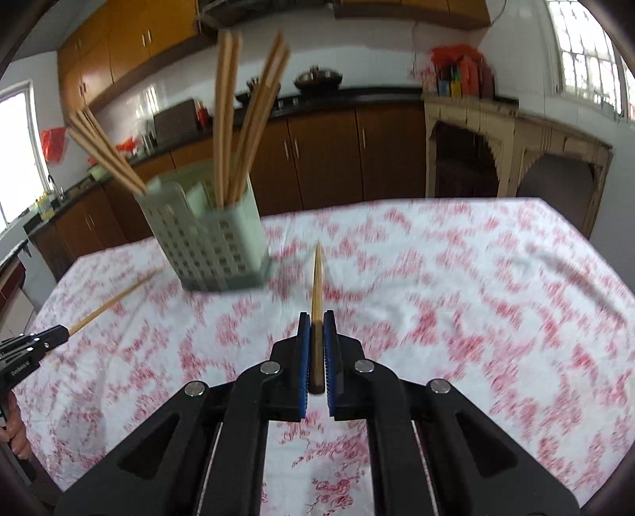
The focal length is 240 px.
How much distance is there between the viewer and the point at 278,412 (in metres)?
0.065

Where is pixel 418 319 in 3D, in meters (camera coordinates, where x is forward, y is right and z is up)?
(0.217, 0.097, -0.059)

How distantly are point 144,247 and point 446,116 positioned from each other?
122.9cm

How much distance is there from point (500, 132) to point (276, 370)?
87.2cm

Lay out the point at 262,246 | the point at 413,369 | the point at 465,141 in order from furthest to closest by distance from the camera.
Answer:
the point at 465,141
the point at 262,246
the point at 413,369

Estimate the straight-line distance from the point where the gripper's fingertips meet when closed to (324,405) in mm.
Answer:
86

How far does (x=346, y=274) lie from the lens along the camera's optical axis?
0.936ft

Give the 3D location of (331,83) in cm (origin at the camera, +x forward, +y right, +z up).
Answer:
(124.1, 8.8, 107.8)

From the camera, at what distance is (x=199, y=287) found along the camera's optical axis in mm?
289

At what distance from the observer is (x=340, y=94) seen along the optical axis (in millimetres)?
1504

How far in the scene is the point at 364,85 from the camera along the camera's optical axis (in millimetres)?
1499

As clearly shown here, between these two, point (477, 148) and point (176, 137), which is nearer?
point (477, 148)

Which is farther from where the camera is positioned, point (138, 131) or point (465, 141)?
point (138, 131)

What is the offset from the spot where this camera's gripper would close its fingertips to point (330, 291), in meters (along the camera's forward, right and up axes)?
(0.137, 0.013, 0.000)

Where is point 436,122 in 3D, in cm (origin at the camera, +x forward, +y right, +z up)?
(101.9, 61.6, 70.1)

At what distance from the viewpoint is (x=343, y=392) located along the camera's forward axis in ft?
0.231

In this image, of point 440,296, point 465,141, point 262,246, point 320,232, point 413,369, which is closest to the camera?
point 413,369

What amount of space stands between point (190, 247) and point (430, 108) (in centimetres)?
132.0

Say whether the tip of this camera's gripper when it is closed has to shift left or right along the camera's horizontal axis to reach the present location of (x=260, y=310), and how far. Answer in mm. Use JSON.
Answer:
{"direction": "left", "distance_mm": 62}

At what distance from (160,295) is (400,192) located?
1.486 m

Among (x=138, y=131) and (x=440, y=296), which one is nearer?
(x=440, y=296)

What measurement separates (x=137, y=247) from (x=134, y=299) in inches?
7.69

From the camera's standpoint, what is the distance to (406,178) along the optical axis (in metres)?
1.411

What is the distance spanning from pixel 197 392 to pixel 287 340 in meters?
0.046

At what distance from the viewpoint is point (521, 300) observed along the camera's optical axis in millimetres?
202

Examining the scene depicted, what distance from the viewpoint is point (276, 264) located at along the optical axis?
31.6 centimetres

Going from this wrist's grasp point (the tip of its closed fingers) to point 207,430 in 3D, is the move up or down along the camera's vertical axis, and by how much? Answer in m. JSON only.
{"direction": "down", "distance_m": 0.018}
